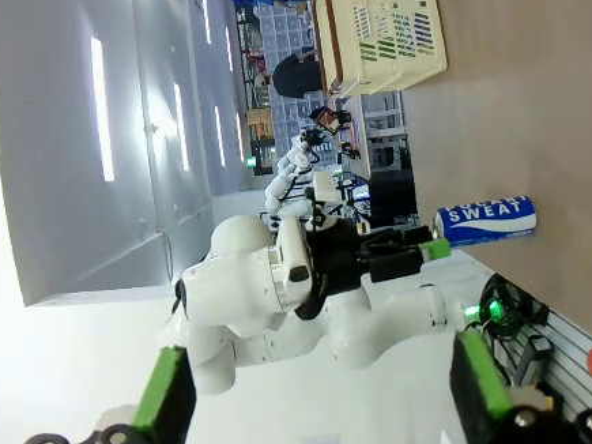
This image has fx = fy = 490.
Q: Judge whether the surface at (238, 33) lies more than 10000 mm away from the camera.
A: no
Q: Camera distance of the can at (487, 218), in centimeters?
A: around 56.0 cm
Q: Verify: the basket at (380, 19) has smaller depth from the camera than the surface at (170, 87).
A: yes
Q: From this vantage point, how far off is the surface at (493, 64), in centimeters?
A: around 60.3 cm
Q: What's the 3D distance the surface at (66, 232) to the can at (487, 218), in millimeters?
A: around 2802 mm
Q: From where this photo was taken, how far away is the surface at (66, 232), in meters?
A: around 2.826 m
